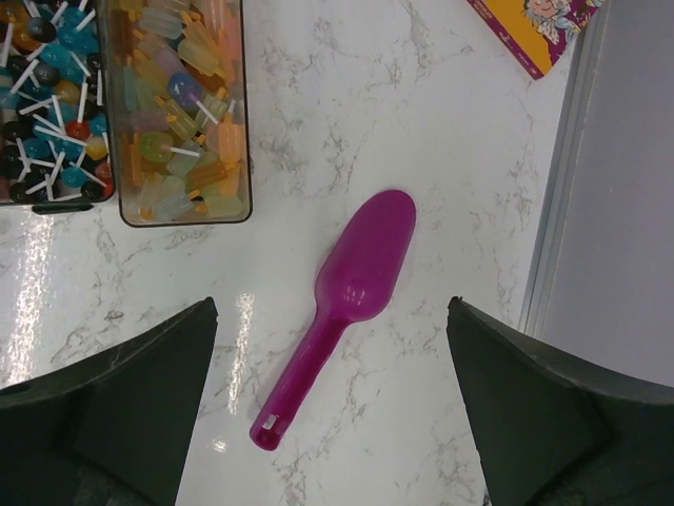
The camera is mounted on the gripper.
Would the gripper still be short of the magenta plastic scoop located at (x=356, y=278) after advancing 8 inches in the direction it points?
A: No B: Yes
A

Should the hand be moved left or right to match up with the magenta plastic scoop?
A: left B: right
B

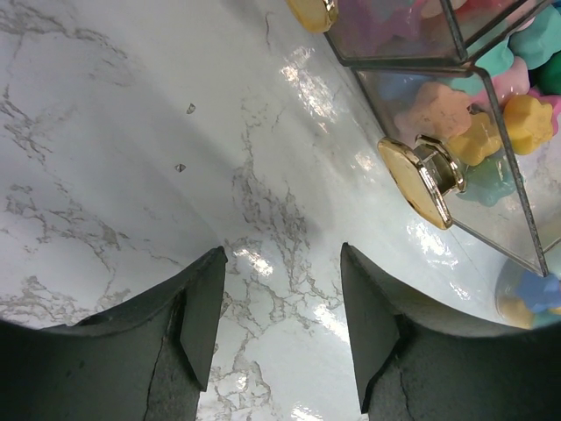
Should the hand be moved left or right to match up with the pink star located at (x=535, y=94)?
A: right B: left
A

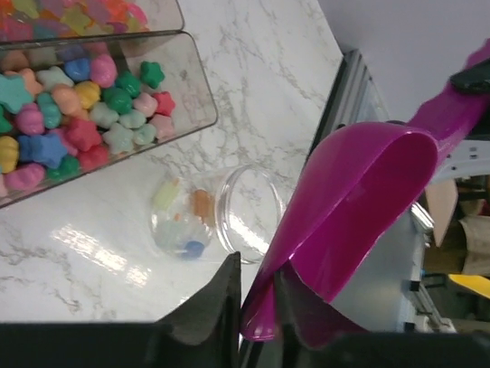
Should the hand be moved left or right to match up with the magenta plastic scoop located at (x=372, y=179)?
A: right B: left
A

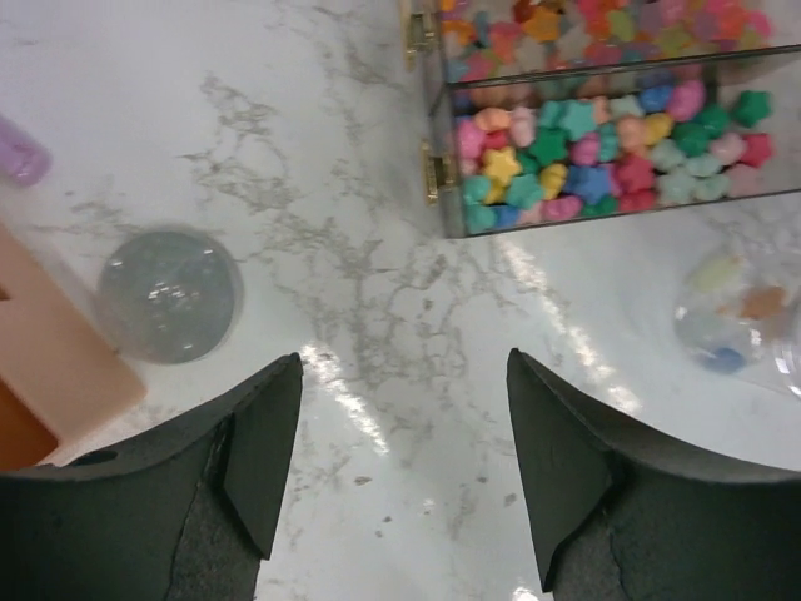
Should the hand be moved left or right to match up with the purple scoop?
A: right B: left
B

